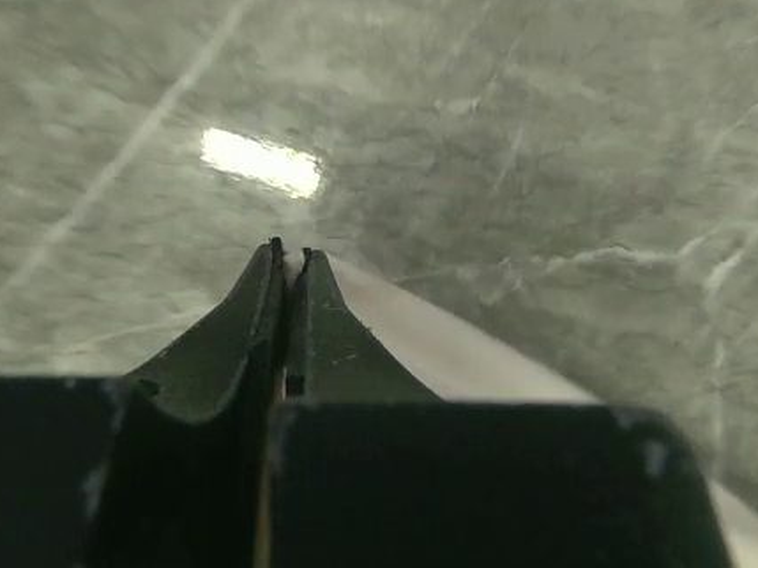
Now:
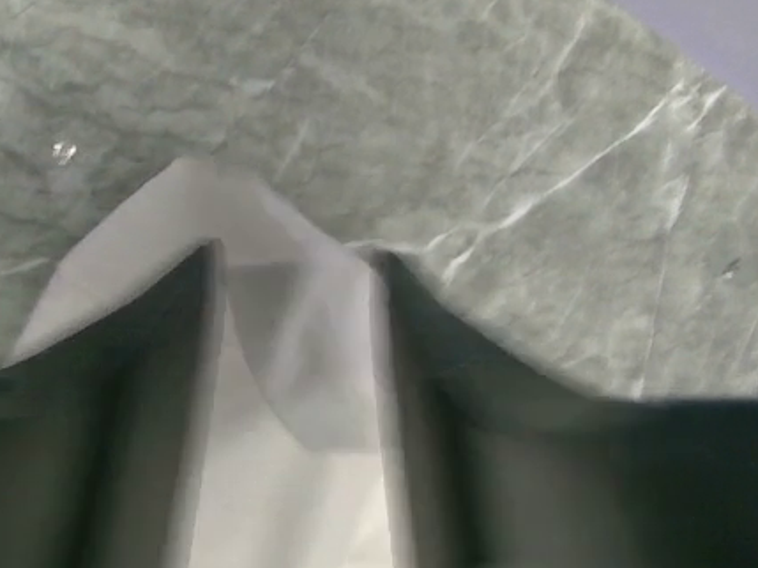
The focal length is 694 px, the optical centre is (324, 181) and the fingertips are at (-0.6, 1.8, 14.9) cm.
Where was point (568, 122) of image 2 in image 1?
out of view
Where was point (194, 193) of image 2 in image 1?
[411, 215]
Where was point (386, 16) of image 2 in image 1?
[595, 10]
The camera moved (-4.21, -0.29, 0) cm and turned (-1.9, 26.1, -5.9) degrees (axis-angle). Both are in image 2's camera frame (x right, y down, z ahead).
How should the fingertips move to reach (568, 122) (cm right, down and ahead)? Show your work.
Same point in image 1: out of view, so can't triangulate
Depth ≈ 33.7 cm
Right of the camera = (x − centre x) × depth ÷ focal length = (568 − 324) × 33.7 ÷ 694 = 11.8 cm
Down from the camera = (y − centre y) × depth ÷ focal length = (122 − 181) × 33.7 ÷ 694 = -2.9 cm
Offset = (right, down, depth) − fingertips = (11.8, -2.9, 33.7) − (-0.6, 1.8, 14.9) = (12.4, -4.7, 18.8) cm
Between the fingers? no
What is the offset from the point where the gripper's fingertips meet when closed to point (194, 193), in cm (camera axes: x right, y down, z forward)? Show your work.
Same point in image 1: (411, 215)
Lens distortion: small
Corrected for the turn = (411, 215) rotated by (1.9, -26.1, 5.9) degrees = (83, 185)
Shift in x = 83 − 194 = -111 px
Pixels from centre = 83 − 324 = -241 px
Depth = (focal length × move right − pixels from centre × move ahead) ÷ shift = (694 × (-4.21) − (-241) × 0) ÷ (-111) = (-2921.74 − 0) ÷ (-111) = -2921.74 ÷ (-111) = 26.3 cm
Right of the camera = (x − centre x) × depth ÷ focal length = (194 − 324) × 26.3 ÷ 694 = -4.9 cm
Down from the camera = (y − centre y) × depth ÷ focal length = (193 − 181) × 26.3 ÷ 694 = 0.5 cm
Offset = (right, down, depth) − fingertips = (-4.9, 0.5, 26.3) − (-0.6, 1.8, 14.9) = (-4.3, -1.3, 11.4) cm
Between the fingers? no
